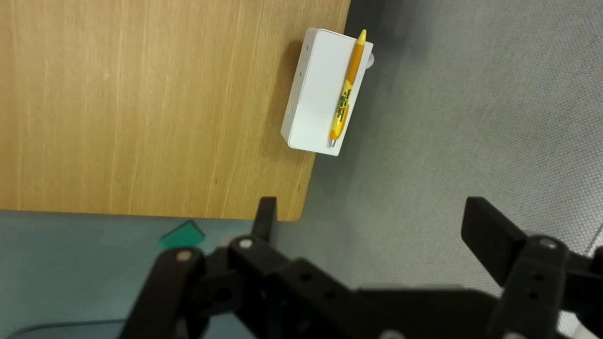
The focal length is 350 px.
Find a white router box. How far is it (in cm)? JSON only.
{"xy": [327, 46], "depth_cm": 37.4}
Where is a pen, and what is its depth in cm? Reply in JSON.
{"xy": [340, 118], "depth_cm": 40.8}
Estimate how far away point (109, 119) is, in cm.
42.6
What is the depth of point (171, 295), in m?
0.090
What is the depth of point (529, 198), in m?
0.310
